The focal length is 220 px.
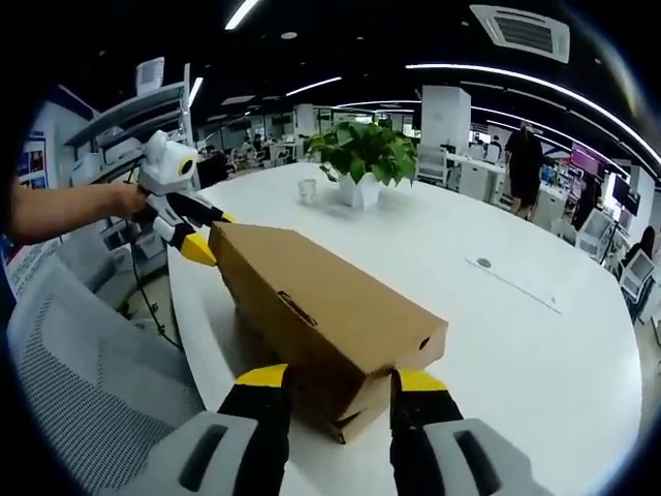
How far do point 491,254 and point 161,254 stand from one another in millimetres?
2604

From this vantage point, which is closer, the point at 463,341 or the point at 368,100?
the point at 463,341

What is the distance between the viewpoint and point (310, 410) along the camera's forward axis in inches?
8.55

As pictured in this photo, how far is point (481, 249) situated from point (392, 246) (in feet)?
0.845

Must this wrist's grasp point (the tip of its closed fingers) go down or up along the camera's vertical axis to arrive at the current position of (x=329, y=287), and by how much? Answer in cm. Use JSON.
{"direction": "up", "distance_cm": 4.0}

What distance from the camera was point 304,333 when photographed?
115 millimetres

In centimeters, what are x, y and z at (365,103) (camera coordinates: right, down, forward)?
(75.4, -473.5, 507.6)

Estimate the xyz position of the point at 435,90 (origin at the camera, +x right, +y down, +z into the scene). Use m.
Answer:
(2.344, -4.281, 3.654)

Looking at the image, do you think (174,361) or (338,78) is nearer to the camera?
(174,361)

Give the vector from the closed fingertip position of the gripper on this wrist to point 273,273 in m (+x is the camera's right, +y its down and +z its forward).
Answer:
(-0.059, -0.050, 0.024)

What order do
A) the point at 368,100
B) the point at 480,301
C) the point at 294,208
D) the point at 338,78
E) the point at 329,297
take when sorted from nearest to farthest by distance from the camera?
the point at 329,297 → the point at 480,301 → the point at 294,208 → the point at 338,78 → the point at 368,100

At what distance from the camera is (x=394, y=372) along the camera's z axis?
9.8 centimetres

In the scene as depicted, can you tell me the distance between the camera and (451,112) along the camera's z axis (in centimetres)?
373.0

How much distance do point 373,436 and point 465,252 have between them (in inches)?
18.51

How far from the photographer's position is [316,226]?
61.7 centimetres

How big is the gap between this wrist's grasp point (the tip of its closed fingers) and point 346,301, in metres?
0.035

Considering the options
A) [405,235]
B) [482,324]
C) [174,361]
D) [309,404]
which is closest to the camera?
[309,404]

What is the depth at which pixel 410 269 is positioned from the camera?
1.442 feet

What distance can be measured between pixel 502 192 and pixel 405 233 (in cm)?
279.7

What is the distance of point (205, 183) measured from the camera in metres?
2.130

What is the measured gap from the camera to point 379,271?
1.435ft

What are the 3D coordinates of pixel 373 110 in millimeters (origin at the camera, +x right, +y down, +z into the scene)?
(1008, -4611, 5218)

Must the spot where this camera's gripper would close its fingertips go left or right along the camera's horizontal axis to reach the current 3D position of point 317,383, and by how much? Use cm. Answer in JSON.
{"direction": "left", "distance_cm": 2.3}

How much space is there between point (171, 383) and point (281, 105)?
23.742ft

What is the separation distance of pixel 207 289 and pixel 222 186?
3.733 ft

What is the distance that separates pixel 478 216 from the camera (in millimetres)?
702

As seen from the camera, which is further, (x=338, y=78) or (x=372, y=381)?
(x=338, y=78)
